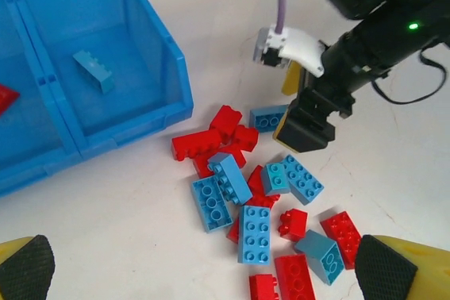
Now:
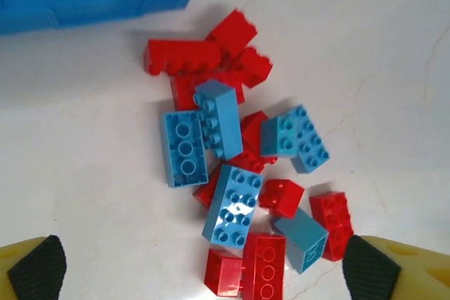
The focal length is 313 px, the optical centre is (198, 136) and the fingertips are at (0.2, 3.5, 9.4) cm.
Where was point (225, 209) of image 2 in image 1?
[247, 236]
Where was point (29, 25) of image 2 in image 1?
[101, 150]
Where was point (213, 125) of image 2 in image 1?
[224, 181]
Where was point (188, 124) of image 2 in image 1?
[210, 186]
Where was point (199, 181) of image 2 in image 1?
[226, 223]
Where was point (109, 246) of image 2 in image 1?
[173, 285]
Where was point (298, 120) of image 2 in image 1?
[289, 165]
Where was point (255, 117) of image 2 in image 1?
[255, 170]
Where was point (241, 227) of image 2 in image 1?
[263, 248]
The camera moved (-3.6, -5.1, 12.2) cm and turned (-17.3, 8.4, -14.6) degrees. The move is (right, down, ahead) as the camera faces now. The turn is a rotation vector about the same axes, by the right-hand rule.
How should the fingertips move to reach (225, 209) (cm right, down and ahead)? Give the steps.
In image 1: (247, 236)
Lens distortion: small
With the camera's turn undone = (247, 236) rotated by (17.3, -8.4, 14.6) degrees = (186, 142)
Disparity in y = 142 - 209 = -67 px
Pixels from centre = 142 - 136 = 6 px
Depth = (focal length · move down - pixels from centre · move ahead) / disparity = (313 · (-5.1) - 6 · 12.2) / (-67) = (-1596.3 - 73.2) / (-67) = -1669.5 / (-67) = 24.9 cm
Right of the camera = (x - centre x) · depth / focal length = (225 - 198) · 24.9 / 313 = 2.1 cm
Down from the camera = (y - centre y) · depth / focal length = (209 - 136) · 24.9 / 313 = 5.8 cm
Offset = (right, down, depth) - fingertips = (2.1, 5.8, 24.9) - (0.2, 3.5, 9.4) = (1.9, 2.3, 15.5) cm
Between the fingers? no
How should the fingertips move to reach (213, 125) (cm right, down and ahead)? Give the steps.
In image 1: (224, 181)
Lens distortion: small
With the camera's turn undone = (224, 181) rotated by (17.3, -8.4, 14.6) degrees = (178, 86)
Disparity in y = 86 - 125 = -39 px
Pixels from centre = 86 - 136 = -50 px
Depth = (focal length · move down - pixels from centre · move ahead) / disparity = (313 · (-5.1) - (-50) · 12.2) / (-39) = (-1596.3 - (-610)) / (-39) = -986.3 / (-39) = 25.3 cm
Right of the camera = (x - centre x) · depth / focal length = (213 - 198) · 25.3 / 313 = 1.2 cm
Down from the camera = (y - centre y) · depth / focal length = (125 - 136) · 25.3 / 313 = -0.9 cm
Offset = (right, down, depth) - fingertips = (1.2, -0.9, 25.3) - (0.2, 3.5, 9.4) = (1.0, -4.4, 15.9) cm
Between the fingers? no
